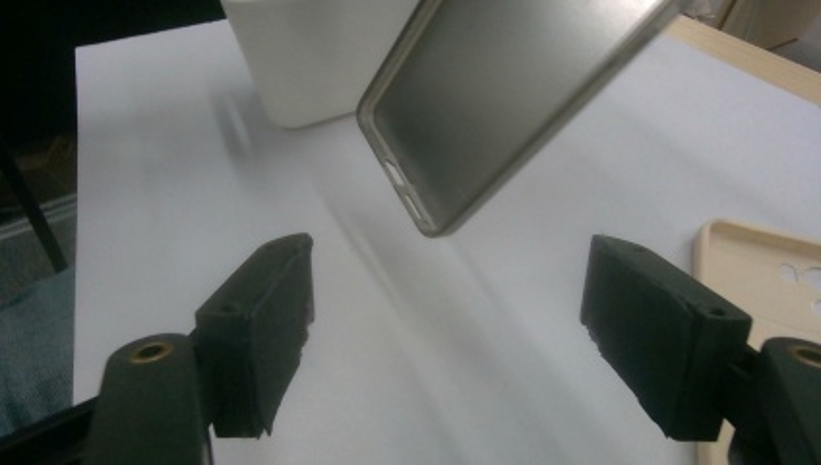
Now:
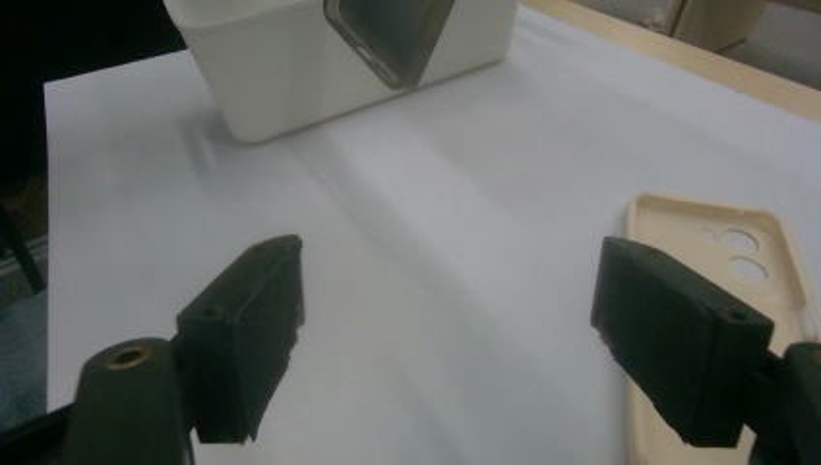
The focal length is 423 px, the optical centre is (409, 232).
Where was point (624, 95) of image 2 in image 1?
[691, 103]
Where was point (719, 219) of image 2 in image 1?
[801, 254]
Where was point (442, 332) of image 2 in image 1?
[491, 358]
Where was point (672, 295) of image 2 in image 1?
on the gripper
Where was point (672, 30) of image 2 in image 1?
[721, 23]
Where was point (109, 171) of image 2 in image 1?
[139, 149]
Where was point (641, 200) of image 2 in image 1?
[715, 227]
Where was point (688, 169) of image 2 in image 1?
[764, 193]
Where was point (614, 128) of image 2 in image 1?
[681, 140]
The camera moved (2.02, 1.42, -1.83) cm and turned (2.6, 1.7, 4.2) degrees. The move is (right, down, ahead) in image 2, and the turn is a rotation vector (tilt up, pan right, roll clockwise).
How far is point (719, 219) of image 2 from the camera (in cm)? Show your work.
Match in image 1: (801, 254)
Lens distortion: small
Without the rotation = (801, 254) rotated by (-2.6, -1.7, -4.2) degrees = (780, 245)
Parallax in x = 780 − 719 = 61 px
Pixels from centre = 780 − 409 = 371 px
Depth = (focal length × move right − pixels from centre × move ahead) ÷ parallax = (423 × 2.02 − 371 × (-1.83)) ÷ 61 = (854.46 − (-678.93)) ÷ 61 = 1533.39 ÷ 61 = 25.1 cm
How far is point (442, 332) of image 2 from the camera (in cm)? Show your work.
Match in image 1: (491, 358)
Lens distortion: small
Without the rotation = (491, 358) rotated by (-2.6, -1.7, -4.2) degrees = (489, 372)
Parallax in x = 489 − 442 = 47 px
Pixels from centre = 489 − 409 = 80 px
Depth = (focal length × move right − pixels from centre × move ahead) ÷ parallax = (423 × 2.02 − 80 × (-1.83)) ÷ 47 = (854.46 − (-146.4)) ÷ 47 = 1000.86 ÷ 47 = 21.3 cm
